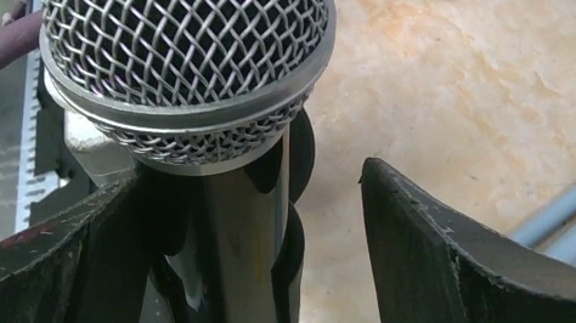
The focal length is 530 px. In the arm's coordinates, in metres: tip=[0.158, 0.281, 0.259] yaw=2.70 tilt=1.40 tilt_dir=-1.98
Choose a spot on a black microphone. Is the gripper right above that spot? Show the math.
Black microphone: pixel (188, 27)
Going straight down, the gripper lands at: (259, 170)
Gap right in the image ≈ 0.004 m
Gap up in the image ≈ -0.008 m (as if seen from straight overhead; perspective puts the point's pixel above the landing spot)
Image right, in the arm's axes = (cos(yaw), sin(yaw)) = (cos(2.70), sin(2.70)) = (-0.904, 0.427)
Image up, in the arm's axes = (-sin(yaw), cos(yaw)) = (-0.427, -0.904)
Move = gap right * image right + gap up * image up = 0.004 * (-0.904, 0.427) + (-0.008) * (-0.427, -0.904) = (0.000, 0.009) m
Target = tip + move = (0.158, 0.281) + (0.000, 0.009) = (0.158, 0.290) m
Length of the move = sqrt(0.000^2 + 0.009^2) = 0.009 m
Lined up (within 0.02 m)? 0.009 < 0.02, so yes
